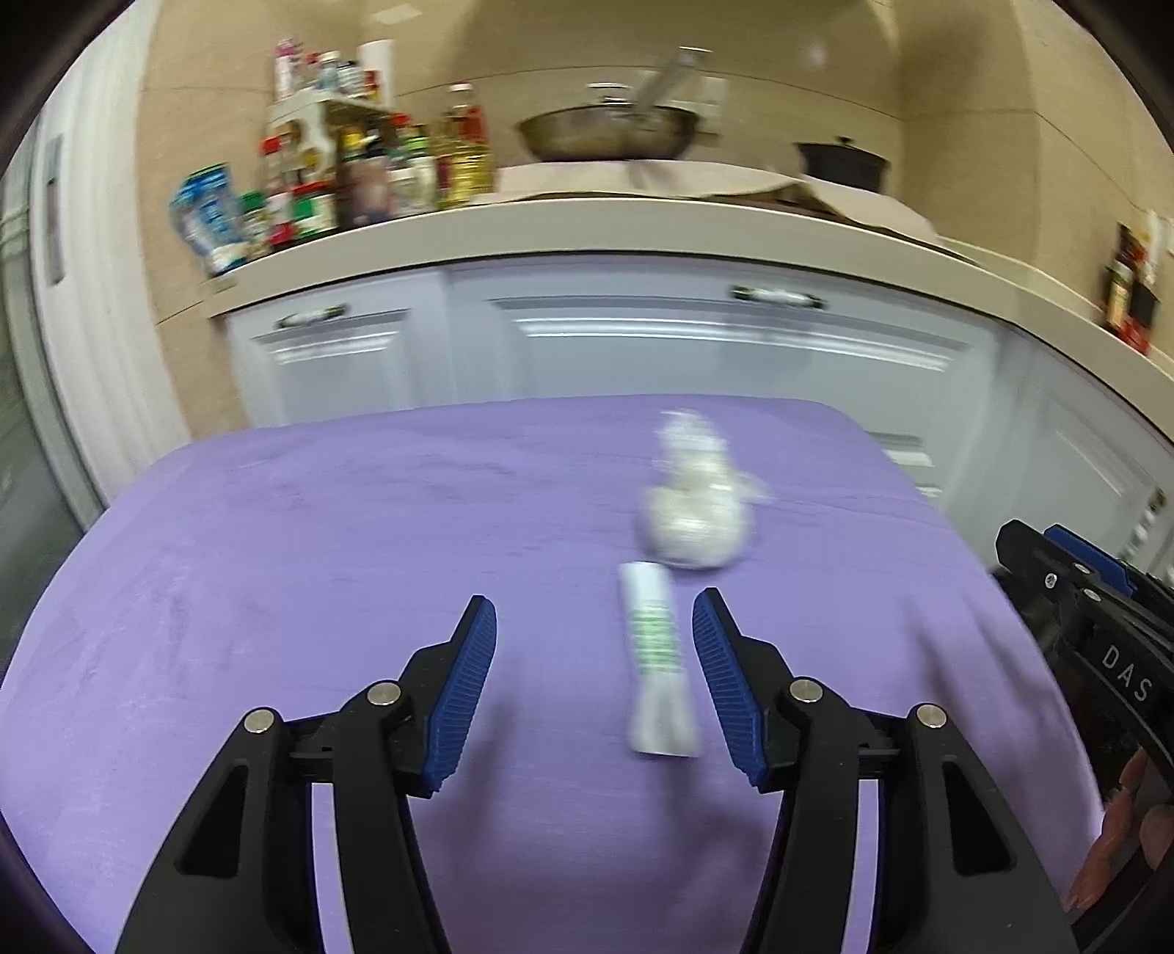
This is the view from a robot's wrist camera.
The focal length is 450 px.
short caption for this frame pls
Open gripper over a purple table in a kitchen
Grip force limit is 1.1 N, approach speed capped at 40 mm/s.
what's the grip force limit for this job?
The grip force limit is 1.1 N.
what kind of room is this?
a kitchen
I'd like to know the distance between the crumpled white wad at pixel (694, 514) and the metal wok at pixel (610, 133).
0.611 m
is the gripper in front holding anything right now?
No, its jaws are open and nothing is gripped between them.
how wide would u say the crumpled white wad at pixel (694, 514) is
0.053 m
